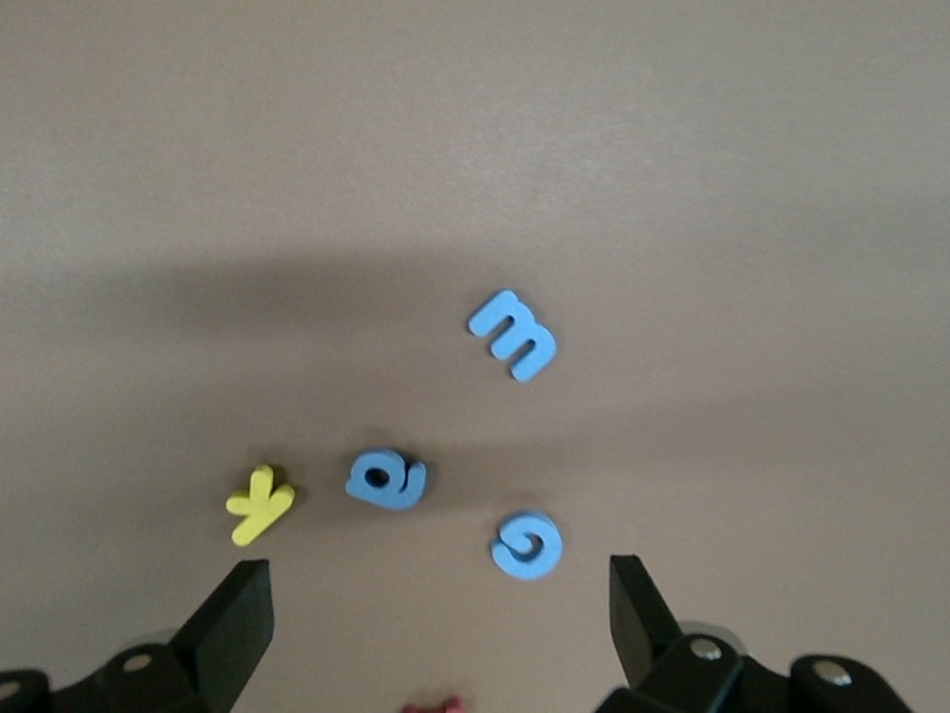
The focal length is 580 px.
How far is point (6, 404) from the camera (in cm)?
24.2
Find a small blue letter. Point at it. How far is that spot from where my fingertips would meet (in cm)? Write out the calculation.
Where the fingertips would meet: pixel (440, 568), depth ≈ 16.4 cm
Small blue letter: pixel (502, 308), depth ≈ 24.1 cm
Forward = object depth − fingertip depth = 24.1 − 16.4 = 7.7 cm
Right of the fingertips ≈ 2.1 cm
Down from the fingertips ≈ -8.1 cm
Total distance = √(forward² + right² + down²) = √(7.7² + 2.1² + (-8.1)²) = 11.4 cm
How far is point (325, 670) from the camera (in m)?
0.282
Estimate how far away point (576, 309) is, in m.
0.250
